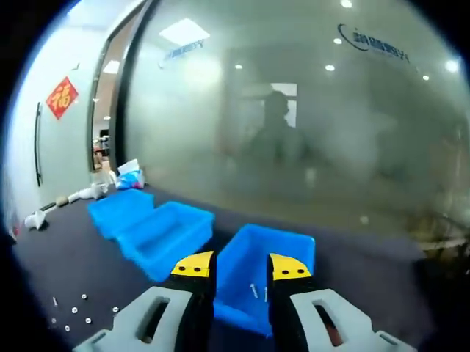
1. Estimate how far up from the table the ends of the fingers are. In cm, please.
10.9 cm
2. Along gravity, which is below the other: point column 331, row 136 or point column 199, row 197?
point column 199, row 197
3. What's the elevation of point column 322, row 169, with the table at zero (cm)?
14.0 cm
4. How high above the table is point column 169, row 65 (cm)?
48.7 cm
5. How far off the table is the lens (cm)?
19.6 cm
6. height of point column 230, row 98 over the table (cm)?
30.4 cm
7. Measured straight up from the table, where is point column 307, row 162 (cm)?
15.2 cm
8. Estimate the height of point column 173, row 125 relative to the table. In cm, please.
23.7 cm
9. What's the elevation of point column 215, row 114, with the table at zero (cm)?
25.9 cm
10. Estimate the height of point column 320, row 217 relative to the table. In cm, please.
1.8 cm
